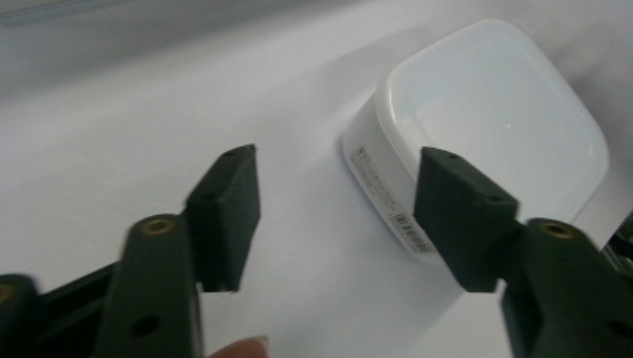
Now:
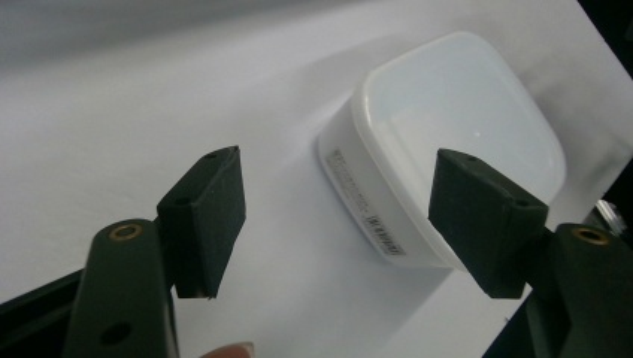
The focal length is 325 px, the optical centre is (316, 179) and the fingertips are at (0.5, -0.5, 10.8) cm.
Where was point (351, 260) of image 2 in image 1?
[378, 258]
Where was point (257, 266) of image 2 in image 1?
[280, 263]
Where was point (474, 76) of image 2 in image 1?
[503, 64]
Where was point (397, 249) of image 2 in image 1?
[426, 247]
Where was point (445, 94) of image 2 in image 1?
[473, 86]
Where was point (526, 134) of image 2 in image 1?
[562, 122]
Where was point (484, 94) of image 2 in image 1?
[514, 82]
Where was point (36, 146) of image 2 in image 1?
[74, 155]
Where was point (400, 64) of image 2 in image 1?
[425, 57]
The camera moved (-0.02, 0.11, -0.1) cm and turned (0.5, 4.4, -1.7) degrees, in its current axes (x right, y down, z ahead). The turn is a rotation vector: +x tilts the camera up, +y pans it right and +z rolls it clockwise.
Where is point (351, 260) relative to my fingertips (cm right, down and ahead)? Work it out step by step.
In image 1: (378, 258)
Lens distortion: small
Without the rotation = (378, 258) rotated by (-0.5, -4.4, 1.7) degrees = (350, 262)
Parallax in y = 262 - 260 = 2 px, too small to triangulate
Estimated depth: about 19.3 cm
Right of the camera = (x - centre x) * depth / focal length = (351 - 316) * 19.3 / 325 = 2.1 cm
Down from the camera = (y - centre y) * depth / focal length = (260 - 179) * 19.3 / 325 = 4.8 cm
From the fingertips = (right, down, depth) - fingertips = (2.1, 4.8, 19.3) - (0.5, -0.5, 10.8) = (1.6, 5.3, 8.5) cm
Between the fingers? no
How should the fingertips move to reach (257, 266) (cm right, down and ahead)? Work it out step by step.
In image 1: (280, 263)
Lens distortion: small
Without the rotation = (280, 263) rotated by (-0.5, -4.4, 1.7) degrees = (252, 266)
Parallax in x = 252 - 257 = -5 px, too small to triangulate
Estimated depth: about 16.9 cm
Right of the camera = (x - centre x) * depth / focal length = (257 - 316) * 16.9 / 325 = -3.1 cm
Down from the camera = (y - centre y) * depth / focal length = (266 - 179) * 16.9 / 325 = 4.5 cm
From the fingertips = (right, down, depth) - fingertips = (-3.1, 4.5, 16.9) - (0.5, -0.5, 10.8) = (-3.6, 5.0, 6.1) cm
Between the fingers? no
